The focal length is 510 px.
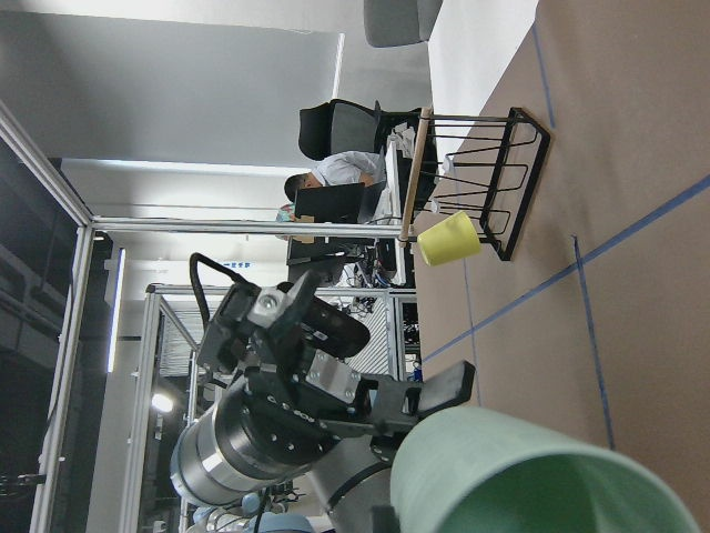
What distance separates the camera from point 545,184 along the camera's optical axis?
75.8 cm

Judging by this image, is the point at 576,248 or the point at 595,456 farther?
the point at 576,248

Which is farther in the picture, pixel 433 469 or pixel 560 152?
pixel 560 152

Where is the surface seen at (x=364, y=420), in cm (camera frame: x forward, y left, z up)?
(35.9, -0.6, -10.9)

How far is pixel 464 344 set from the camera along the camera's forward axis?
1.095 metres

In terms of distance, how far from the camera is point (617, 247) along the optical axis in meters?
0.595

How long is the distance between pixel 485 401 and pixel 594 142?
1.756 ft

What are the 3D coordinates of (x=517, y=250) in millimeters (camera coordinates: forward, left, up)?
(847, -266, 24)

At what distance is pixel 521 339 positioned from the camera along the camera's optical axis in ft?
2.730

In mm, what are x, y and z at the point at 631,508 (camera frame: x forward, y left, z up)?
(204, -110, -97)

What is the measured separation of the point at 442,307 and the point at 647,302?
2.335 ft

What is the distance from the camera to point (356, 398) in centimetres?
36.9

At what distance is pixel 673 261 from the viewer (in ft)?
1.664

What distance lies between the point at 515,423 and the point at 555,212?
596 millimetres

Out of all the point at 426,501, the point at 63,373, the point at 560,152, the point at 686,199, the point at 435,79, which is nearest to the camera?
the point at 426,501

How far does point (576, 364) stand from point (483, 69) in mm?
862

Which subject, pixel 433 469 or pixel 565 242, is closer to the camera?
pixel 433 469

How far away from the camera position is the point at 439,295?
1.267 m

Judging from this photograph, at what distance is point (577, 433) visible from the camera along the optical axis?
0.672 meters

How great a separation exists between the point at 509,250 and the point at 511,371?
0.205 metres

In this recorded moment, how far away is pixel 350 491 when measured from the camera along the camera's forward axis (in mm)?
389

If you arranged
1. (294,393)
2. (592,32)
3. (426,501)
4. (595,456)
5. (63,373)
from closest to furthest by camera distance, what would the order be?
(426,501) < (595,456) < (294,393) < (592,32) < (63,373)

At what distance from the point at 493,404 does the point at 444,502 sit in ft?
2.722
